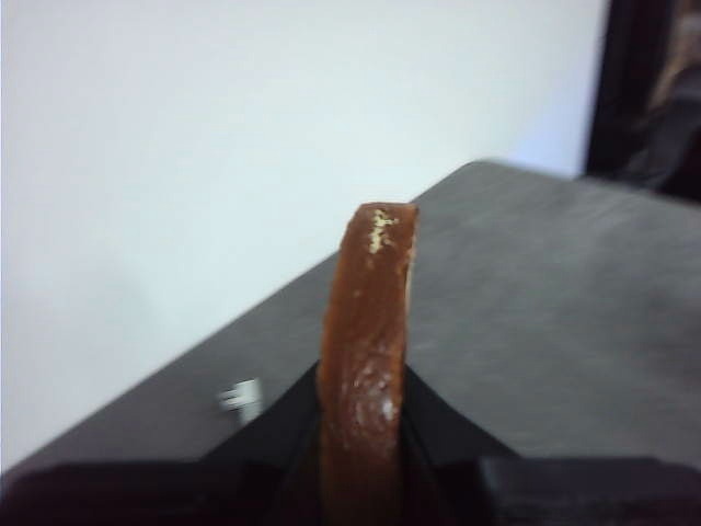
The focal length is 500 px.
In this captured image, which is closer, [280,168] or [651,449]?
[651,449]

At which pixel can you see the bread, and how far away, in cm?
[366, 329], 9.2 cm

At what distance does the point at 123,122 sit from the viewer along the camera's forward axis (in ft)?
1.830

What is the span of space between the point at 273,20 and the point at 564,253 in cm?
56.8

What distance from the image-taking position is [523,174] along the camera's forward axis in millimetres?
1055

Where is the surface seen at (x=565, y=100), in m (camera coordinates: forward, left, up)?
(1.374, -0.569, 0.450)

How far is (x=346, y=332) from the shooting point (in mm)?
93

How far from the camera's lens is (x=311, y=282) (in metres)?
0.835

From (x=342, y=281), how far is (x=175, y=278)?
628mm

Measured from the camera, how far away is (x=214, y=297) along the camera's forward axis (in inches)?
28.98

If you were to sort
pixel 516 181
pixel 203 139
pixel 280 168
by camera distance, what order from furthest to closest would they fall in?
1. pixel 516 181
2. pixel 280 168
3. pixel 203 139

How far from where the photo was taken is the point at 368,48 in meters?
0.793

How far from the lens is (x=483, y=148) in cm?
116.0

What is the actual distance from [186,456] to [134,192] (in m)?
0.318

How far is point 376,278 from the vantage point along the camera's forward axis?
97mm

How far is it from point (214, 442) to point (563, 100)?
1.247 m

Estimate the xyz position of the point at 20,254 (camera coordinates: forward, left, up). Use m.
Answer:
(0.525, 0.355, 0.009)

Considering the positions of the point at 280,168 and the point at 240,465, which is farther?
the point at 280,168
